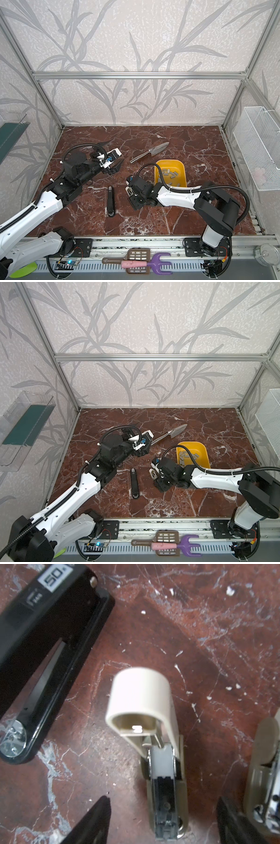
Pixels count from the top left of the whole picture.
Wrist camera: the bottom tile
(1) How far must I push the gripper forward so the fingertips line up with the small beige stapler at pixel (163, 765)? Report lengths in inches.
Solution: 0.5 in.
